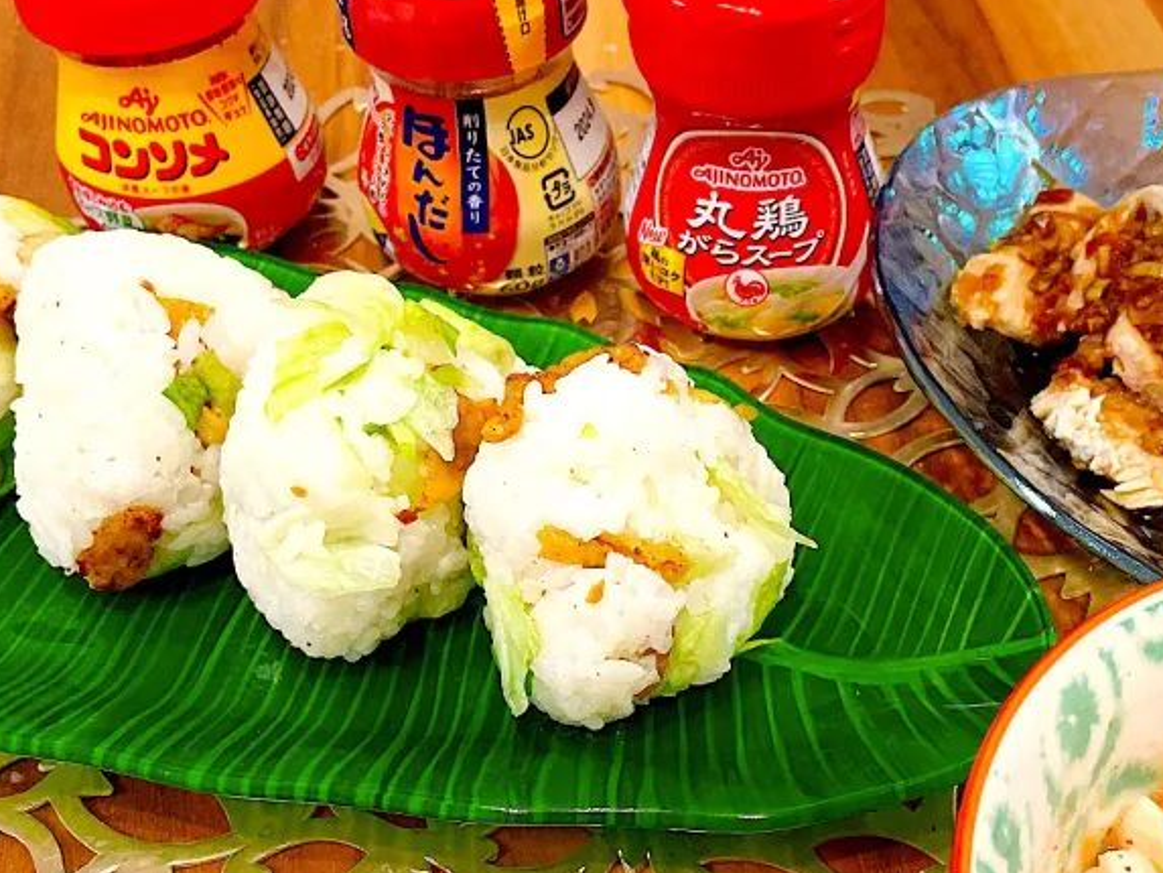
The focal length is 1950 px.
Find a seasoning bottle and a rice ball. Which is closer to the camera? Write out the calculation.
Seasoning bottle: pixel (754, 106), depth ≈ 35.6 cm
Rice ball: pixel (358, 463), depth ≈ 31.0 cm
Comparison: 31.0 < 35.6
Answer: rice ball
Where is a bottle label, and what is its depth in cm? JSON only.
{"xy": [191, 143], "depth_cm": 38.7}
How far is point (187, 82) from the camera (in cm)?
38.2
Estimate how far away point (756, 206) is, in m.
0.372
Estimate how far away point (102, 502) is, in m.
0.322
